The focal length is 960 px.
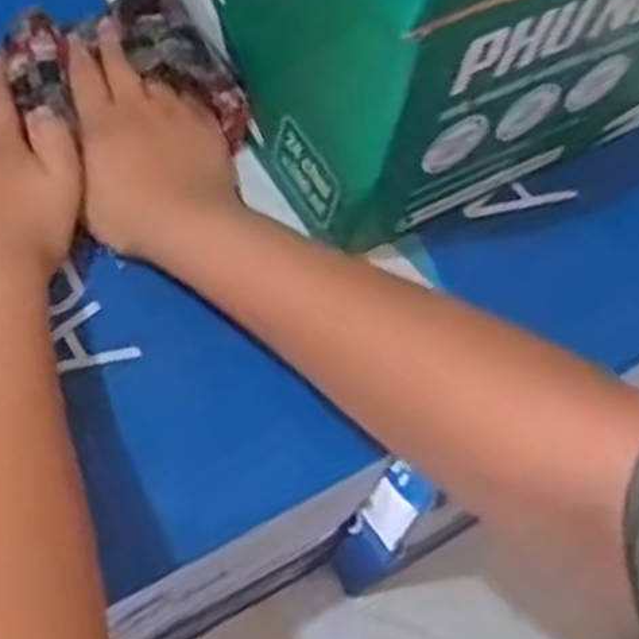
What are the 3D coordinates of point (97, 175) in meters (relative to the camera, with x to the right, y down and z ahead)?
(-0.113, -0.073, 0.474)

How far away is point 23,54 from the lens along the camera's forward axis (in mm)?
517

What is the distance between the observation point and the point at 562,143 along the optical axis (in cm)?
54.3

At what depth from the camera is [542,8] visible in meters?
0.408

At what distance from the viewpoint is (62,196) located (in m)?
0.468

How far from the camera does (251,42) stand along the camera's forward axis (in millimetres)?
485

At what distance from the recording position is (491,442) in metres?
0.354

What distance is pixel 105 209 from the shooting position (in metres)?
0.476

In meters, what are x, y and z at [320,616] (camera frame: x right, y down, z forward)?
(-0.002, 0.188, 0.654)

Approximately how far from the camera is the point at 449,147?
46.9 centimetres

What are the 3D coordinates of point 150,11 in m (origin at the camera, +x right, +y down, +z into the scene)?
(-0.096, -0.175, 0.523)

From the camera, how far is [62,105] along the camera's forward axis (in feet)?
1.672
